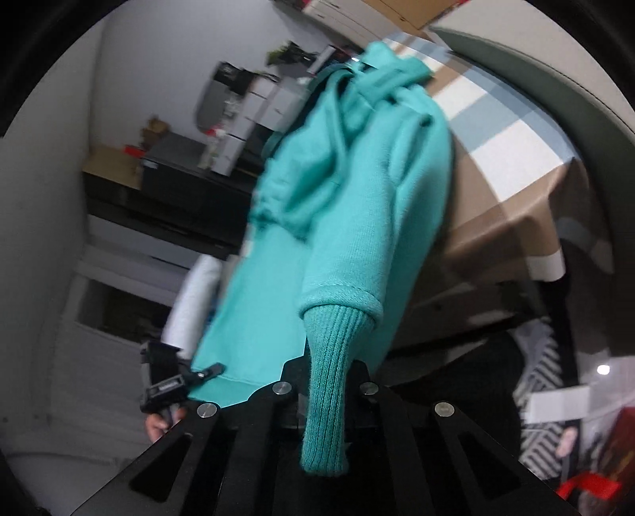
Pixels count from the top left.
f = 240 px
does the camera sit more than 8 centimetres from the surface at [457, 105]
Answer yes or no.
Yes.
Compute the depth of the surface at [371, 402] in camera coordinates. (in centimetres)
Estimated at 7.5 centimetres.
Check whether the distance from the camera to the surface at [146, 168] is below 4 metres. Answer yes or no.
Yes.
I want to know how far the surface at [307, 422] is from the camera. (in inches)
It's roughly 2.8 inches from the lens.
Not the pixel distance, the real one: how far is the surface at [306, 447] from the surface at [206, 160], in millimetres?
approx 2421 millimetres
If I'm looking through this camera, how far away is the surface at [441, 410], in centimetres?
About 6.5 centimetres.
